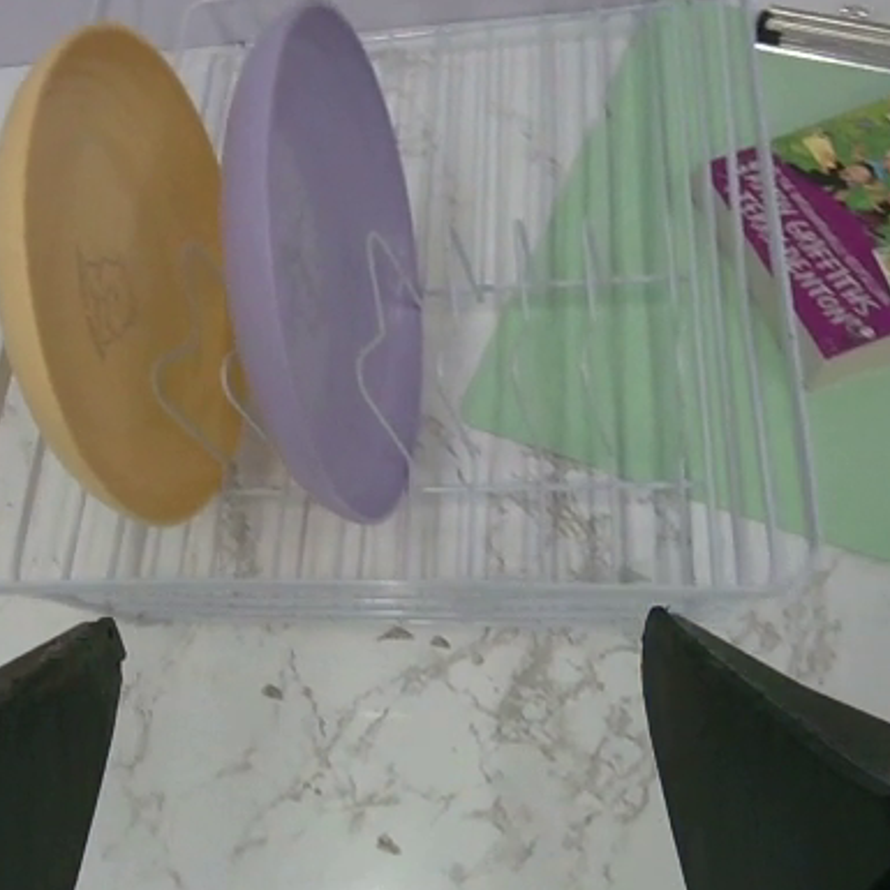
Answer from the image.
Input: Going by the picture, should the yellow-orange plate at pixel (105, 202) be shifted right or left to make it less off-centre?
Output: Right.
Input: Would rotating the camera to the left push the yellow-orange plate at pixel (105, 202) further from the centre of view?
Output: No.
